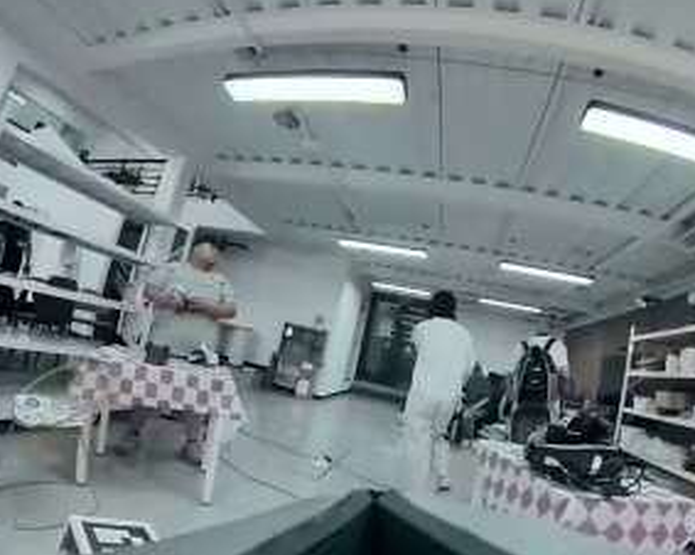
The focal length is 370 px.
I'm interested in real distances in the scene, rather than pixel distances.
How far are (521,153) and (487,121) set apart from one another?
482mm

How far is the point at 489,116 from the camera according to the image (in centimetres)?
248.4

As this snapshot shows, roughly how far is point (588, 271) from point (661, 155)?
2.651m

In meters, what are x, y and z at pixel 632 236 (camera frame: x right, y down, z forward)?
(3.058, -0.497, 3.348)

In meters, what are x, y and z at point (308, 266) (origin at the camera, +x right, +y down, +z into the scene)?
(-0.609, -0.175, 5.703)

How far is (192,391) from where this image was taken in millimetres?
1835

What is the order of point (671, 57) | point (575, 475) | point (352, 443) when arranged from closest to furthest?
point (575, 475), point (671, 57), point (352, 443)

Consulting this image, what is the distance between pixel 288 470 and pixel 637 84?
360.8cm

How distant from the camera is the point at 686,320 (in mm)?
3201

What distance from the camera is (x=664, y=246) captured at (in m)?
3.208

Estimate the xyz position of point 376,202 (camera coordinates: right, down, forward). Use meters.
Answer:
(0.353, -0.918, 4.468)

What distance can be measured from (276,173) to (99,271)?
264.5 centimetres

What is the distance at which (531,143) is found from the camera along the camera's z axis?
102.69 inches

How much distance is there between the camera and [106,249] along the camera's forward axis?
2.633m

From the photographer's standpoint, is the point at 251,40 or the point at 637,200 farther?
the point at 637,200

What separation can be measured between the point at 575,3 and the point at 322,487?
3393mm

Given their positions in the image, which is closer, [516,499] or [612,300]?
[516,499]

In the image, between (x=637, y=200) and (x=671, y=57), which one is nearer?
(x=671, y=57)

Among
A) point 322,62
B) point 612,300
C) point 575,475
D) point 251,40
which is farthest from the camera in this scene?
point 612,300

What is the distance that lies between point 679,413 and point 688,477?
70.0 centimetres

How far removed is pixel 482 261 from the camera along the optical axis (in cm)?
497.4

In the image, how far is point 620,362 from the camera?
4.203 meters

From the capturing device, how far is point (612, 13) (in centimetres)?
136.1
